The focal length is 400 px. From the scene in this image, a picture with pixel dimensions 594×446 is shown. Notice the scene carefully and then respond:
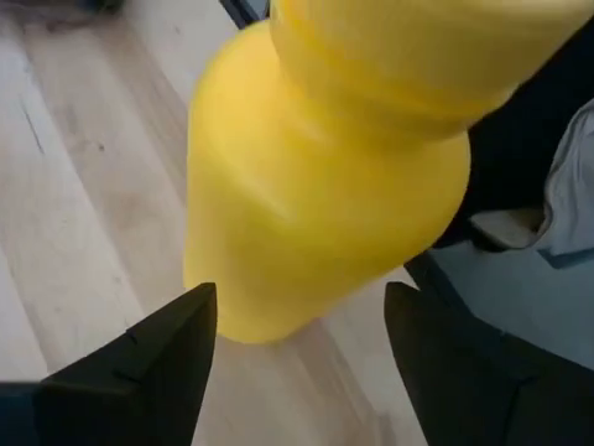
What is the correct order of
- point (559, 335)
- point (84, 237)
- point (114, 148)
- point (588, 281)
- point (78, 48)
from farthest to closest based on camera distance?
point (588, 281), point (559, 335), point (78, 48), point (114, 148), point (84, 237)

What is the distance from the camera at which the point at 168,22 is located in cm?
27.3

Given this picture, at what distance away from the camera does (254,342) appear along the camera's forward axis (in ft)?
0.627

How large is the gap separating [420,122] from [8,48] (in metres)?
0.269

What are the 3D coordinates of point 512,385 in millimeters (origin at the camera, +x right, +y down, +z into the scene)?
(33, 25, 62)

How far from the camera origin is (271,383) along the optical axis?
192 mm

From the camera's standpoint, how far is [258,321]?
0.148m

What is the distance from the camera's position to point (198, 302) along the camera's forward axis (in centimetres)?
8.7

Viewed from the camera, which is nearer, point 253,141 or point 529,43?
point 529,43

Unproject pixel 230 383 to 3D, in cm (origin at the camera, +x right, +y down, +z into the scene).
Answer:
(-3.1, 7.6, 18.6)

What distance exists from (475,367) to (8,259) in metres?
0.202

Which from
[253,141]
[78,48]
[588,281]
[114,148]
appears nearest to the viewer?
[253,141]

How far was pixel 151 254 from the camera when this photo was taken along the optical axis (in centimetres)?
20.1

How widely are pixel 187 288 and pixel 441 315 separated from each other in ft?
0.427

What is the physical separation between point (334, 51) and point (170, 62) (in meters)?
0.232

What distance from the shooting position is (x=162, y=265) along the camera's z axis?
7.90 inches

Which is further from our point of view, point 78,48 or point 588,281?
point 588,281

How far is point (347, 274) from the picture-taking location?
0.095m

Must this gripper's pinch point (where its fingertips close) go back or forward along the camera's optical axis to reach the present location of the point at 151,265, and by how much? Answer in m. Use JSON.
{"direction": "forward", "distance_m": 0.089}

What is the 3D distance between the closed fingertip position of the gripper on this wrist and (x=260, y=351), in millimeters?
99

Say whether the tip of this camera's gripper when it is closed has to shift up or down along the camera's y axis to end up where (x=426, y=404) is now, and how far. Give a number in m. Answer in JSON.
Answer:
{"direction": "down", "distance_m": 0.019}

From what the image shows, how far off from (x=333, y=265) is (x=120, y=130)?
7.38 inches

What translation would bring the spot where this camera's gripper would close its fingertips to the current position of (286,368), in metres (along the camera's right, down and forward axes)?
(-0.007, 0.052, 0.087)

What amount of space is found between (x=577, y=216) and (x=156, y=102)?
59.3cm

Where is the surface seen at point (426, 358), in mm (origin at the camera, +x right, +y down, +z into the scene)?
(27, 29, 87)

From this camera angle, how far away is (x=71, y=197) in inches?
7.96

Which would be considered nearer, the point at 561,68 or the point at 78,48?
the point at 78,48
